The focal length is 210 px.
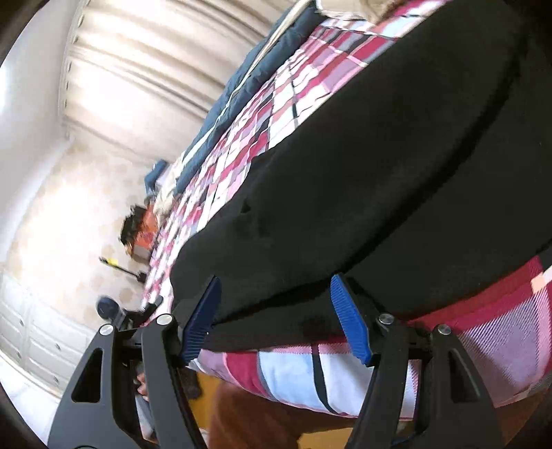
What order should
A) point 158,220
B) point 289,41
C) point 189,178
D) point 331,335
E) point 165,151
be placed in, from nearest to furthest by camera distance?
point 331,335
point 289,41
point 189,178
point 158,220
point 165,151

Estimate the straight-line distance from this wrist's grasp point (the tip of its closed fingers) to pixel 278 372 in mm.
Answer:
96

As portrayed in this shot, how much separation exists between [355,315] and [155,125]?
2142 millimetres

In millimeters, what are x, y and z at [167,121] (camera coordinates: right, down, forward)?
(-971, -924, 1586)

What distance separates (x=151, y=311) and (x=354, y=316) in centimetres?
33.2

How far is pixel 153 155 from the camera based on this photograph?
6.506 feet

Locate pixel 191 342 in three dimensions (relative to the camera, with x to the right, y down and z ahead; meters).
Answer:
(-0.035, 0.049, 0.074)

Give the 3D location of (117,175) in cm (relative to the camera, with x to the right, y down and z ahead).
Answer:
(-191.5, -58.9, 201.3)

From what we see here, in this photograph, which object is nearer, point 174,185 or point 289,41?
point 289,41

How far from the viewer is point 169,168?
203.2 centimetres

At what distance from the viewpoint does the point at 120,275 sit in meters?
1.75

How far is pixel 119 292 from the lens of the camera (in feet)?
5.51

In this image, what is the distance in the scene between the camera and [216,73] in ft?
4.30

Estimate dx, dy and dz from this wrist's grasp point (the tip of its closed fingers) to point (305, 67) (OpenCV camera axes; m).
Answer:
(0.078, -0.447, 0.315)

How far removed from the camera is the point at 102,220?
1.79 m

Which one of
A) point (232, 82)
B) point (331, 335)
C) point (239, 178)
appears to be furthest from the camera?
point (232, 82)

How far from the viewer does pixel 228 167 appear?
0.56 metres

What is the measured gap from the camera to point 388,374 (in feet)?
0.16

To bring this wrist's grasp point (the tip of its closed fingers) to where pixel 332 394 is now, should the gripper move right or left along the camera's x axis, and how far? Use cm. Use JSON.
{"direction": "right", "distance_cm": 3.8}

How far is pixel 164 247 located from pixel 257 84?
88.7 centimetres

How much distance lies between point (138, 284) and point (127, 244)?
441 mm

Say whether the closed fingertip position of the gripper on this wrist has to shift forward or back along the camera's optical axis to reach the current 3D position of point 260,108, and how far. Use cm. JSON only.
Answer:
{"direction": "forward", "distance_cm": 45.9}

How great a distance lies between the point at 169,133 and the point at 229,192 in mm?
1717

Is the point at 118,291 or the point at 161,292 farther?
the point at 118,291

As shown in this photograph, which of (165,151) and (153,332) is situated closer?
(153,332)

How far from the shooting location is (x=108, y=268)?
5.524ft

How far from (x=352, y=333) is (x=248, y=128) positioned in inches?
24.55
